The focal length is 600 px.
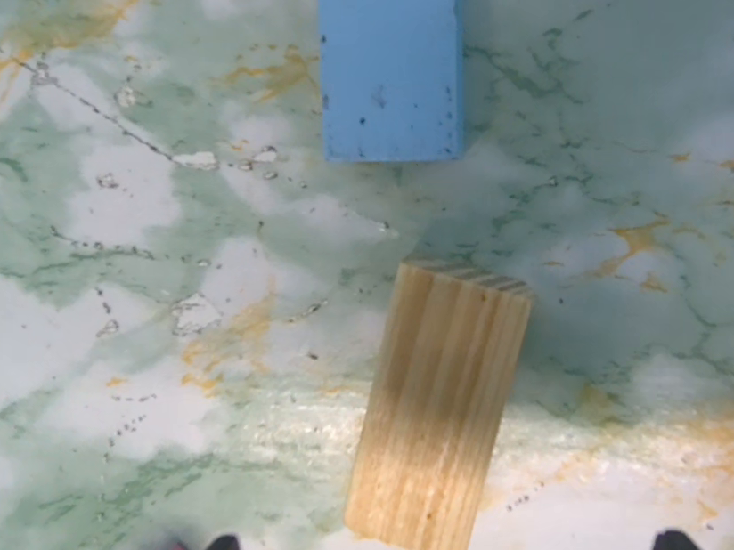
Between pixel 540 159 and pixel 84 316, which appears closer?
pixel 540 159

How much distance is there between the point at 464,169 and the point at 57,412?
4.83 inches

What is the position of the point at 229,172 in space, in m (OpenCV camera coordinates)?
(-0.032, -0.024, 0.147)

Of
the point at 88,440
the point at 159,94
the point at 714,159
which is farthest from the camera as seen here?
the point at 88,440

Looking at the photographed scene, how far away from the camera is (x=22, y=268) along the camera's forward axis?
6.45 inches

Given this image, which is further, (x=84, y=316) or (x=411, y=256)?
(x=84, y=316)

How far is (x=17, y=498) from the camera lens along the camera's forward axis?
0.178m

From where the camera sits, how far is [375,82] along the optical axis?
0.120 meters

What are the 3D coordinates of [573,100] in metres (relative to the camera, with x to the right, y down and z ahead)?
(0.046, -0.037, 0.126)

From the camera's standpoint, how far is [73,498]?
0.174 meters

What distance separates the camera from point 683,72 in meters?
0.120

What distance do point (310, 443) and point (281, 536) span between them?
0.026 meters

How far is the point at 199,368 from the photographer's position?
0.520 ft

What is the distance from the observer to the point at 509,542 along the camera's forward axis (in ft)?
0.492

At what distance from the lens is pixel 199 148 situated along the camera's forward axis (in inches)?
5.79

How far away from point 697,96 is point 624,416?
0.070 meters

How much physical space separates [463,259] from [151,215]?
78mm

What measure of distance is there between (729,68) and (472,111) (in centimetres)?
5.6

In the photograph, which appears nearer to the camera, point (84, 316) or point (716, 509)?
point (716, 509)

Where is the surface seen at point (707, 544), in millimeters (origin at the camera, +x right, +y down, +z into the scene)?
(82, 60, 139)

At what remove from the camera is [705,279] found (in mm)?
128

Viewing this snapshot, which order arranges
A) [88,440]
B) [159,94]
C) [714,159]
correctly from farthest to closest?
[88,440], [159,94], [714,159]

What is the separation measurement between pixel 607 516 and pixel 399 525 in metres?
0.051
